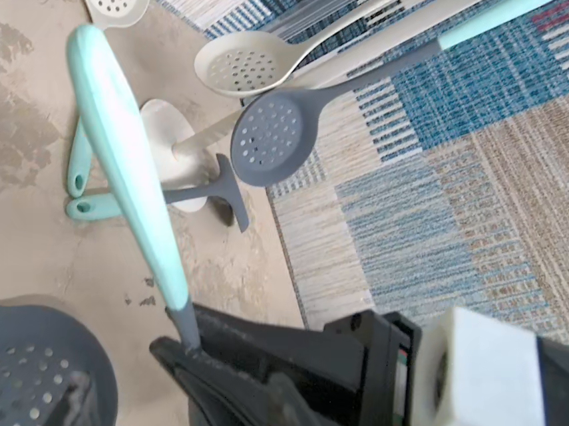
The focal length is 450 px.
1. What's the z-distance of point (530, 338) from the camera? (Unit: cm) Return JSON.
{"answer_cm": 15}
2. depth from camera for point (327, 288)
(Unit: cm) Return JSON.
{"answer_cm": 78}
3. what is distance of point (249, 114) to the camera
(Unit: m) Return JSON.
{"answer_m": 0.42}
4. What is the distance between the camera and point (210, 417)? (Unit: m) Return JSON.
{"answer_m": 0.21}
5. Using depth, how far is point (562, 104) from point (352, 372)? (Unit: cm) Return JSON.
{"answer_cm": 60}
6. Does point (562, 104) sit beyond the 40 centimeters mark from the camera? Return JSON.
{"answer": true}
